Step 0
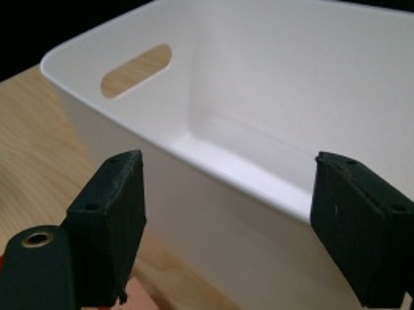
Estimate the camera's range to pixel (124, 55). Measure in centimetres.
29.6
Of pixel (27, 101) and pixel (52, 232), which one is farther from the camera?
pixel (27, 101)
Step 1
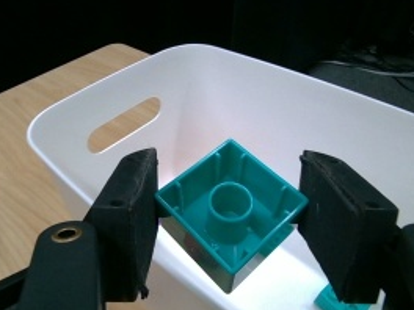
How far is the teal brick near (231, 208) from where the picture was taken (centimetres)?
10.6
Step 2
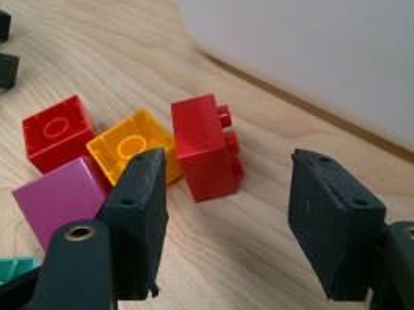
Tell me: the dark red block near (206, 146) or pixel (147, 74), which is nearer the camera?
dark red block near (206, 146)
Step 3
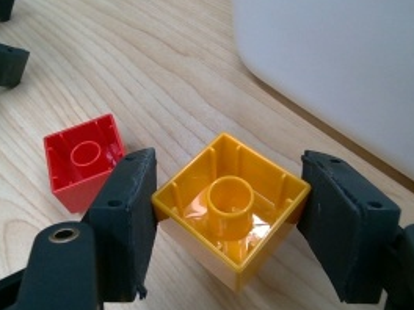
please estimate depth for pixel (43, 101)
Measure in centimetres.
19.6
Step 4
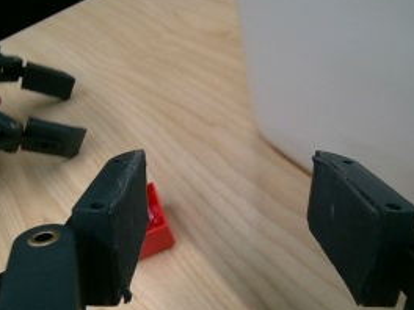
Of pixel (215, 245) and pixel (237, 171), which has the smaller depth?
pixel (215, 245)
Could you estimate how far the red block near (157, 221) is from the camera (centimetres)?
17.5
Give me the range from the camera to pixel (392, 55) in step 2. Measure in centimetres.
10.9
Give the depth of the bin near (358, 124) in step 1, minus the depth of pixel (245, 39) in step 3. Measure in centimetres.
8.7
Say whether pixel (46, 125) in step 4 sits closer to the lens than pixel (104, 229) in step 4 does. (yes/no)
No
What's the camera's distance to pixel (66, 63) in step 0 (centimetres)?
25.6
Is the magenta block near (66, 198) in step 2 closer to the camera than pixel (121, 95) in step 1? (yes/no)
Yes
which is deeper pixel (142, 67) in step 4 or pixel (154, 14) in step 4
pixel (154, 14) in step 4
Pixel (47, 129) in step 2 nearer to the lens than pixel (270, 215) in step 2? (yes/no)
No
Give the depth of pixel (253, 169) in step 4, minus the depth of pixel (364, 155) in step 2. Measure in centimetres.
6.5
